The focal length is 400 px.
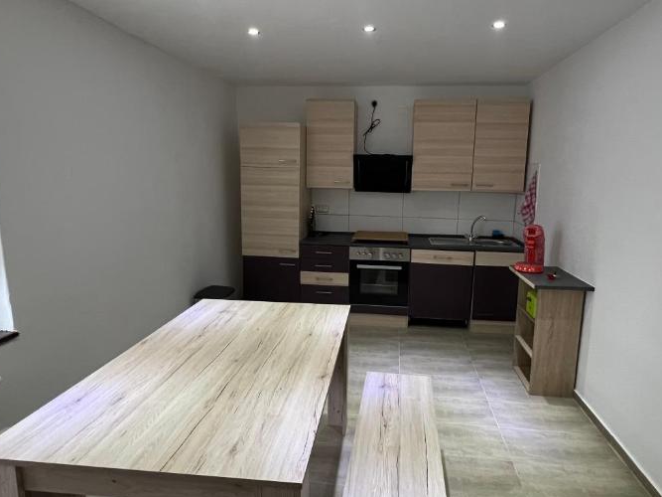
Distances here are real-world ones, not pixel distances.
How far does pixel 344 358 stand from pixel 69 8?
102 inches

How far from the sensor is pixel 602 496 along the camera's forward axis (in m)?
1.98

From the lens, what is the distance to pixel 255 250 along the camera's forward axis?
4445mm

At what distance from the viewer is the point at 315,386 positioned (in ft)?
4.87

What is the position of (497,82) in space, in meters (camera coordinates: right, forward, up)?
(1.79, 4.14, 1.76)

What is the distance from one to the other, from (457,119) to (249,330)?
125 inches

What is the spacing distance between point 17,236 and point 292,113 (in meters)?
3.17

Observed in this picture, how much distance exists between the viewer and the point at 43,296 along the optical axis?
7.42 ft

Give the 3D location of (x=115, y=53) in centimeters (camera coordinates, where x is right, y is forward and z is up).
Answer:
(-143, 273, 131)

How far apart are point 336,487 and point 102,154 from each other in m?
2.43

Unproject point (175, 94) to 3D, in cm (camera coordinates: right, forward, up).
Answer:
(-133, 350, 133)

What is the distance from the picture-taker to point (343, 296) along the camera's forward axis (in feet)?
14.2

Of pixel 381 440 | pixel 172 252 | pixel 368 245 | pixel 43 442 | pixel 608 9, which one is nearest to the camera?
pixel 43 442

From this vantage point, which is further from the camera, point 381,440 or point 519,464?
point 519,464

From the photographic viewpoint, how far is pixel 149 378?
1.56 metres

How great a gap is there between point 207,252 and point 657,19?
3.89 metres

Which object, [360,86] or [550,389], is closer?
[550,389]

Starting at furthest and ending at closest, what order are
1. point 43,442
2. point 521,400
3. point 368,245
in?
point 368,245 > point 521,400 > point 43,442

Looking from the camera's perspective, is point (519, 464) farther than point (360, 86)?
No

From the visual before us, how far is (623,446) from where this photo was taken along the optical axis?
2.23 metres

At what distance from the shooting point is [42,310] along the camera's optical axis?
2259 millimetres

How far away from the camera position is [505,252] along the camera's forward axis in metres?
3.92

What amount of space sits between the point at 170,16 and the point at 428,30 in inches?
64.7
